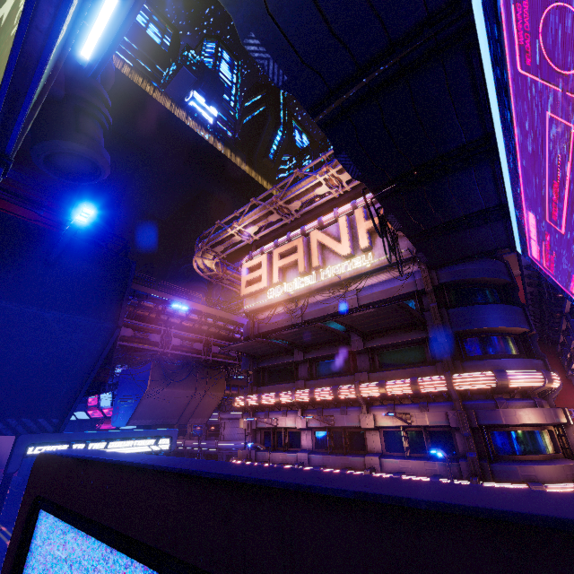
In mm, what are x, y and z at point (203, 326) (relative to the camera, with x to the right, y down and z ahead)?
(-9679, 4503, 33125)

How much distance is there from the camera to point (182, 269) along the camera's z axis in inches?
3002

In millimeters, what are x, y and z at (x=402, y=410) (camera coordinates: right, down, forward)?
(6620, 7083, 16484)

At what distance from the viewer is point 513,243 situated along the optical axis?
1456 cm

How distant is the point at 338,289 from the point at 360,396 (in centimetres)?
759

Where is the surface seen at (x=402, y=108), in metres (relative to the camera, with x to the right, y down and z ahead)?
(3.40, -5.25, 8.47)

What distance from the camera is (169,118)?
72000mm

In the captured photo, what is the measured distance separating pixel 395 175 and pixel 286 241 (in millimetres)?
16312

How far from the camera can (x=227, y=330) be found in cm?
3484

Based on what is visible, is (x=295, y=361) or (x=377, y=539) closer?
(x=377, y=539)

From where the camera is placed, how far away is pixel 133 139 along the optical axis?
6706 centimetres

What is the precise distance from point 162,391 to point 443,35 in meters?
34.1

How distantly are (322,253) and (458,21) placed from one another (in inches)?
653

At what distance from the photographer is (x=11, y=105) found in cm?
512

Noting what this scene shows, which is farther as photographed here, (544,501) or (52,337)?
(52,337)

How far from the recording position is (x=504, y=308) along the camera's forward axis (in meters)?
16.0

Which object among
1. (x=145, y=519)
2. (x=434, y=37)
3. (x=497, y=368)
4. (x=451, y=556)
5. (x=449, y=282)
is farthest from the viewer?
(x=449, y=282)

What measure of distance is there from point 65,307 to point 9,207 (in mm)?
71549

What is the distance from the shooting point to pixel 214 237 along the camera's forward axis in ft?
94.0

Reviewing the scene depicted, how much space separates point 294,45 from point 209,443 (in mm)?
55510

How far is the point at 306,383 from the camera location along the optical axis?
21172 mm

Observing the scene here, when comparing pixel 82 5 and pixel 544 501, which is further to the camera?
pixel 82 5

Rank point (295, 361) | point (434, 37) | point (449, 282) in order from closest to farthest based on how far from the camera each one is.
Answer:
point (434, 37) < point (449, 282) < point (295, 361)
